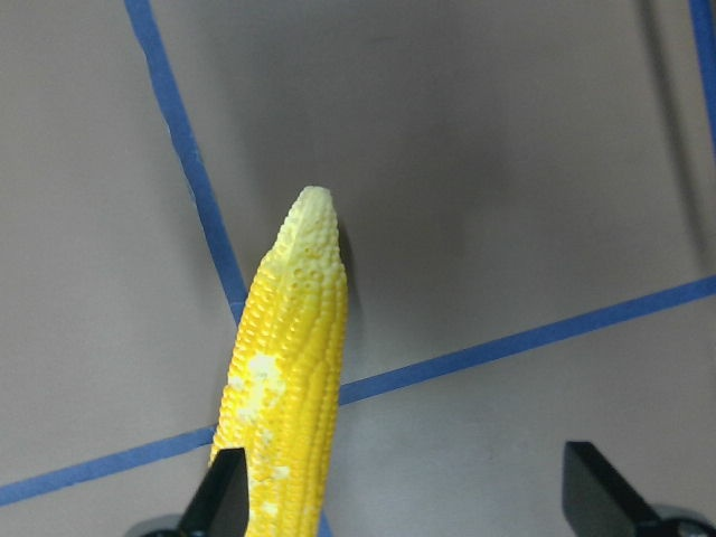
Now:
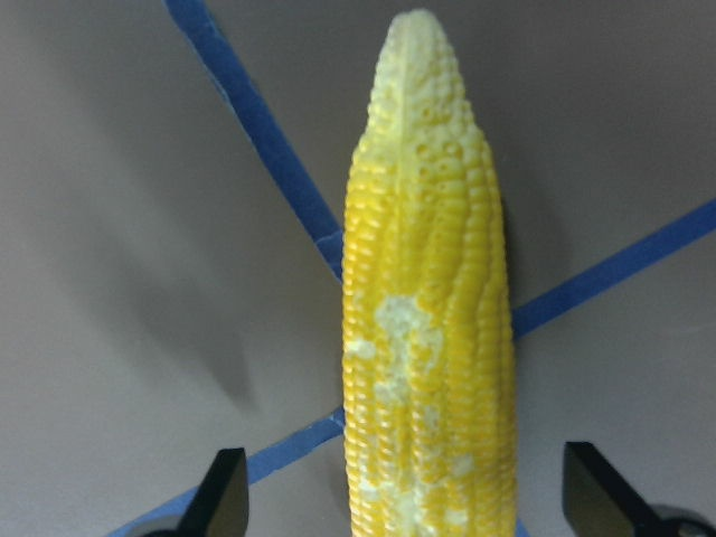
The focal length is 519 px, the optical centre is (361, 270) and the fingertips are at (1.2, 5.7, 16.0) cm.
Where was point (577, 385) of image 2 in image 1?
[388, 445]
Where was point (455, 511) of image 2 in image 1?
[270, 504]
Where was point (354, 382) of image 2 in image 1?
[226, 404]
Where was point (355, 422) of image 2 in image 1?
[221, 431]
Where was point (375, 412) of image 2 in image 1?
[234, 426]
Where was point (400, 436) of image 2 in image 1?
[245, 446]
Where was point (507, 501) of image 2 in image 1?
[308, 506]
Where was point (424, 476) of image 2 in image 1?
[254, 474]
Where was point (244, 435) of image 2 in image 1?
[145, 427]
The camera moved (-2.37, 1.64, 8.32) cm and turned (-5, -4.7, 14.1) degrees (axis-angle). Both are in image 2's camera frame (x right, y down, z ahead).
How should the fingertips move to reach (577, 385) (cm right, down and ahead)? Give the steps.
In image 1: (388, 445)
Lens distortion: small
With the camera's turn undone = (388, 445) rotated by (5, 4.7, -14.1) degrees = (465, 381)
Parallax in x = 465 - 577 = -112 px
Pixels from centre = 465 - 361 = 104 px
Depth = (focal length * move right - pixels from centre * move ahead) / parallax = (519 * (-2.37) - 104 * 8.32) / (-112) = (-1230.03 - 865.28) / (-112) = -2095.31 / (-112) = 18.7 cm
Right of the camera = (x - centre x) * depth / focal length = (577 - 361) * 18.7 / 519 = 7.8 cm
Down from the camera = (y - centre y) * depth / focal length = (385 - 270) * 18.7 / 519 = 4.1 cm
Offset = (right, down, depth) - fingertips = (7.8, 4.1, 18.7) - (1.2, 5.7, 16.0) = (6.6, -1.6, 2.7) cm
Between the fingers? no
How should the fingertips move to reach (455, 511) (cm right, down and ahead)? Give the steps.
In image 1: (270, 504)
Lens distortion: small
With the camera's turn undone = (270, 504) rotated by (5, 4.7, -14.1) degrees = (367, 460)
Parallax in x = 367 - 455 = -88 px
Pixels from centre = 367 - 361 = 6 px
Depth = (focal length * move right - pixels from centre * move ahead) / parallax = (519 * (-2.37) - 6 * 8.32) / (-88) = (-1230.03 - 49.92) / (-88) = -1279.95 / (-88) = 14.5 cm
Right of the camera = (x - centre x) * depth / focal length = (455 - 361) * 14.5 / 519 = 2.6 cm
Down from the camera = (y - centre y) * depth / focal length = (511 - 270) * 14.5 / 519 = 6.7 cm
Offset = (right, down, depth) - fingertips = (2.6, 6.7, 14.5) - (1.2, 5.7, 16.0) = (1.4, 1.0, -1.5) cm
Between the fingers? yes
